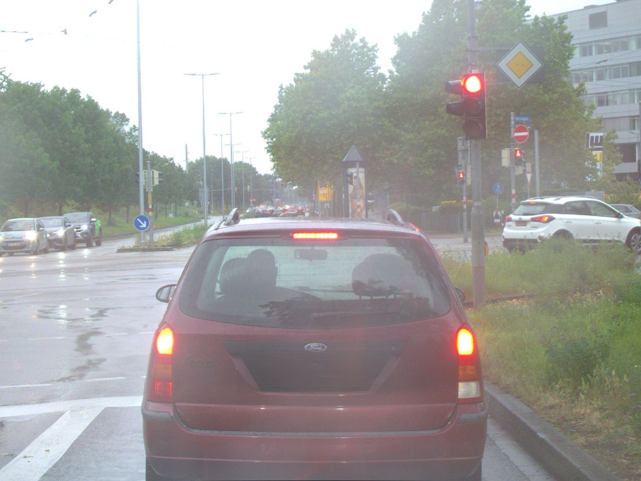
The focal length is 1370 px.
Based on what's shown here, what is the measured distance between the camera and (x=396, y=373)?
6096mm

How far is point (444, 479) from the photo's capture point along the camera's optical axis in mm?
6064

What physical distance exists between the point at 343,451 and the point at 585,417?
3.39 meters

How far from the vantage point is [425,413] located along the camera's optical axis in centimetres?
609

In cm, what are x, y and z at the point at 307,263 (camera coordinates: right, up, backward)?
(-6, -10, -615)

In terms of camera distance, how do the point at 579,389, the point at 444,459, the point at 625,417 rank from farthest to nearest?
the point at 579,389 > the point at 625,417 > the point at 444,459

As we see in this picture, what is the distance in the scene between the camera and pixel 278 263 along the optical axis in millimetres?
6170

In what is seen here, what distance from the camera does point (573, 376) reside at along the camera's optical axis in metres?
9.92

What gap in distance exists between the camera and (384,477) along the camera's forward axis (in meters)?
6.04

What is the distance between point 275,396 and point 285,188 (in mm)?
914

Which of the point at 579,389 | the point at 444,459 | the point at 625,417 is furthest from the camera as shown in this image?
the point at 579,389

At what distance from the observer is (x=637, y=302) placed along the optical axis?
14698 mm

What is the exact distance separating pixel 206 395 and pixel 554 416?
3.82 m

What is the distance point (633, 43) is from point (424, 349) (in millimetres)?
2083

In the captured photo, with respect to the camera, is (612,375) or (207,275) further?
(612,375)

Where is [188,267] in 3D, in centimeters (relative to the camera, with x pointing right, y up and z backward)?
(-60, -12, -623)

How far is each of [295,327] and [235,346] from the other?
28 centimetres

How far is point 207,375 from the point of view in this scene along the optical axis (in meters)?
6.12

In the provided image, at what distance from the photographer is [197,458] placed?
19.8 feet

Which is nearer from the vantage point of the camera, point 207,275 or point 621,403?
point 207,275

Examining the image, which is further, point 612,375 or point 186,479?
point 612,375

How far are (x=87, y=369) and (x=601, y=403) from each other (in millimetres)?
4377

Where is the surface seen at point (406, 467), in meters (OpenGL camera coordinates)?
(0.38, -0.99, -6.04)
